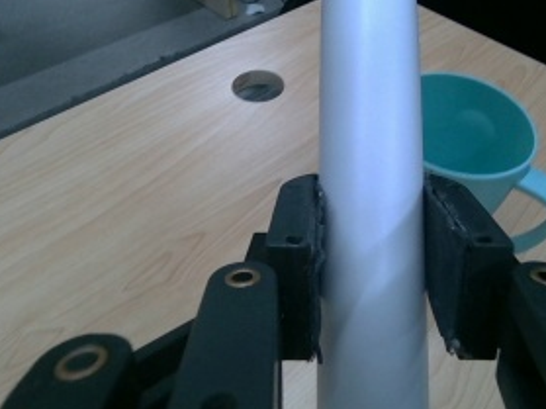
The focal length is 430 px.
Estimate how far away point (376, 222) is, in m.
0.091
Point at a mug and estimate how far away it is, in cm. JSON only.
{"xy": [478, 128], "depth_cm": 26.6}
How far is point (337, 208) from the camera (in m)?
0.094
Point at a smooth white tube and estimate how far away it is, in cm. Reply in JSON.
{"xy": [374, 366], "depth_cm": 8.7}
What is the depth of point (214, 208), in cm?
31.0
